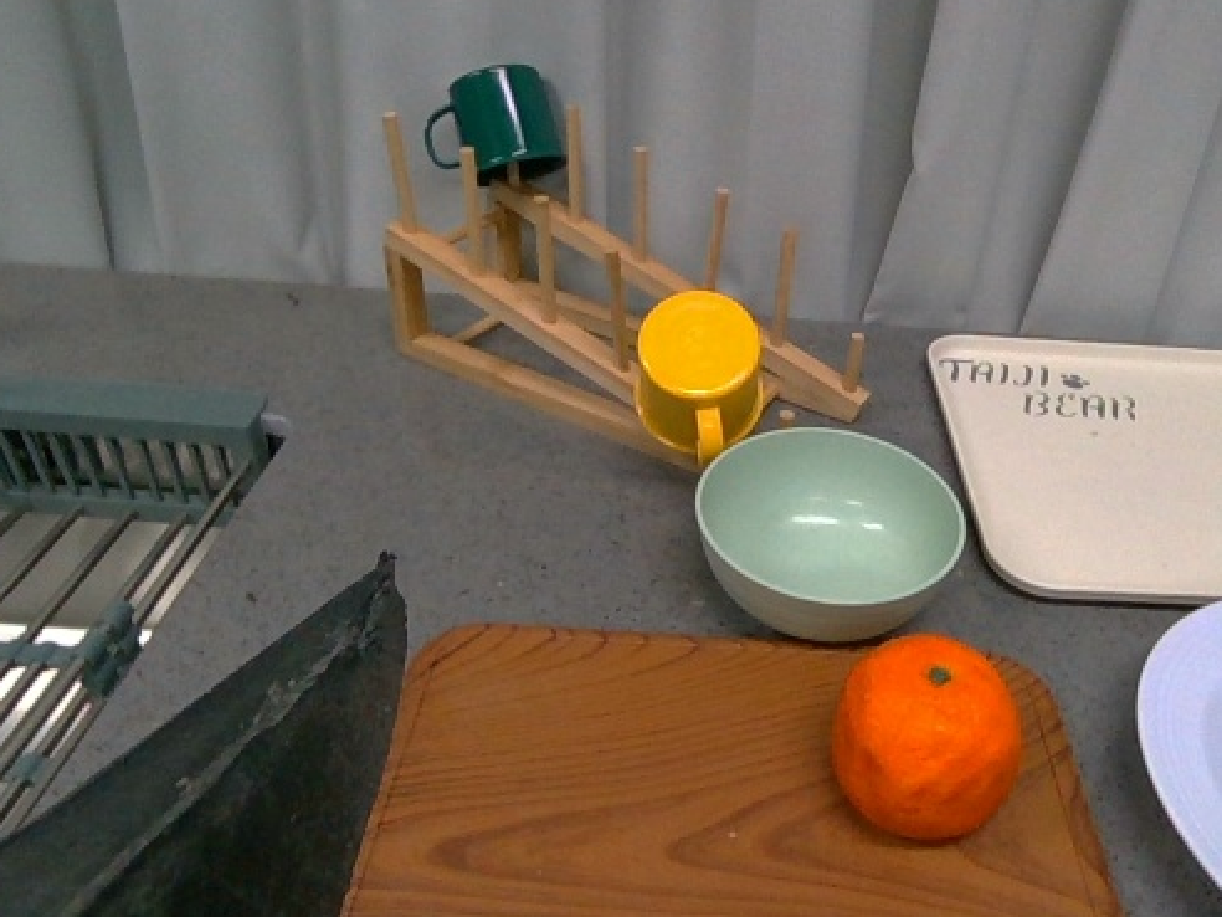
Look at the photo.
<question>How far into the scene is the wooden board @ (622, 808), counting from the camera, in mm? Tell me briefly.</question>
<answer>408 mm.</answer>
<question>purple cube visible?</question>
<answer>No.</answer>
<question>Width of the orange greater than 30 mm?</question>
<answer>Yes.</answer>
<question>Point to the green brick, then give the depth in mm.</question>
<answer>This photo doesn't show any green brick.</answer>
